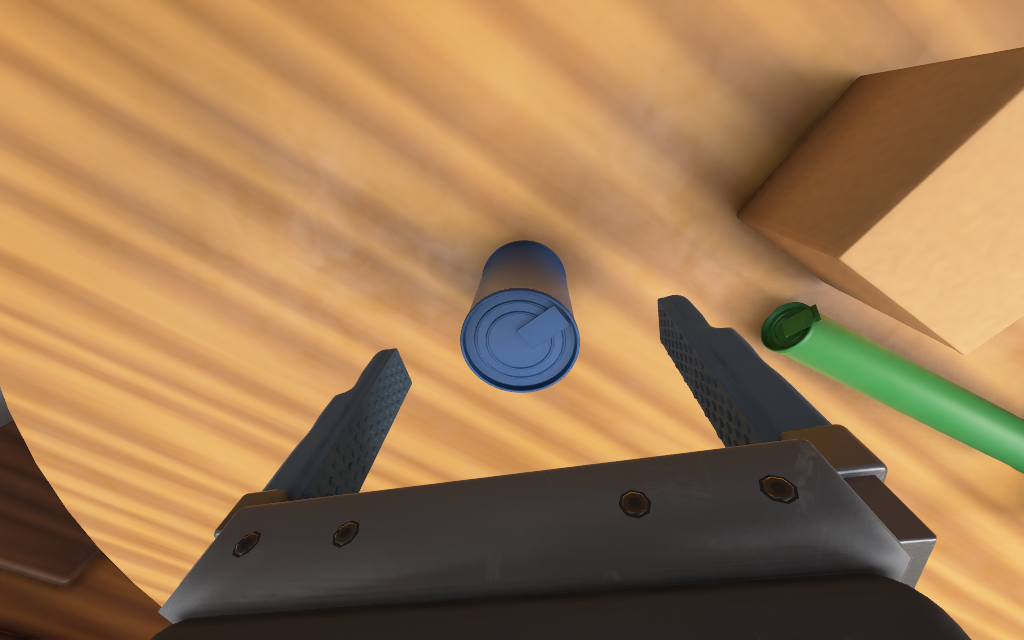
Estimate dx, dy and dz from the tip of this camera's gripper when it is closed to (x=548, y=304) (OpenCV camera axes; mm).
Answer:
(13, -18, 23)

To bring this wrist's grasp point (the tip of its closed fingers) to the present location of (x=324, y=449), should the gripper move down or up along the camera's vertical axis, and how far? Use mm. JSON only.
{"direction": "down", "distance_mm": 29}

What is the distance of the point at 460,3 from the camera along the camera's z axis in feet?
0.631

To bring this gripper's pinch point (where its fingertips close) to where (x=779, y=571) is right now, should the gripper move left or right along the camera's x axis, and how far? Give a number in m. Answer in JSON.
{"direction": "right", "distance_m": 0.028}

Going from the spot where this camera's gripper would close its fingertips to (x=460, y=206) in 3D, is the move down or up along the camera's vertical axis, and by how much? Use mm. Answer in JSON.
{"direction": "up", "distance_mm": 87}

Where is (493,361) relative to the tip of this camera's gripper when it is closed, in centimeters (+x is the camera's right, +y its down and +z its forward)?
(-1.5, 1.2, 4.0)

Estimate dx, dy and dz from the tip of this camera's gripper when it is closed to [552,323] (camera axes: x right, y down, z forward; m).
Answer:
(0.015, -0.008, 0.025)

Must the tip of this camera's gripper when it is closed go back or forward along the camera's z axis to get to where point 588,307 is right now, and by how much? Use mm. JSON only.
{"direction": "forward", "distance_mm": 116}

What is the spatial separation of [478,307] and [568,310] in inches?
1.73

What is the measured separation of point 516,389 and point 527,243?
0.335 feet

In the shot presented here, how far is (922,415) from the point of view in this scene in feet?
0.852

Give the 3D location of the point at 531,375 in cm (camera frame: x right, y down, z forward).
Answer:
(1.1, 3.0, 19.7)

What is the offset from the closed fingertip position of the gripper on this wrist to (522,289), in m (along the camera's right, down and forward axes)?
(0.000, -0.025, 0.016)

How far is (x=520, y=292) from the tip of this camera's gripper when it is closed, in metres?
0.028

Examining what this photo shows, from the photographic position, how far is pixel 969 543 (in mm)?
370

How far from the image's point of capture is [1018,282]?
0.503ft

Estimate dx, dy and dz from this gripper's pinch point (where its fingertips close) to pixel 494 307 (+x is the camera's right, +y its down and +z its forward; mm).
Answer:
(-14, -16, 24)

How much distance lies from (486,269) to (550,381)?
8.5cm

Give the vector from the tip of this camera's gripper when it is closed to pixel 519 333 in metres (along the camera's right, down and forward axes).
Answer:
(-0.002, -0.003, 0.029)

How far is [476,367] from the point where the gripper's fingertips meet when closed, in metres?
0.051
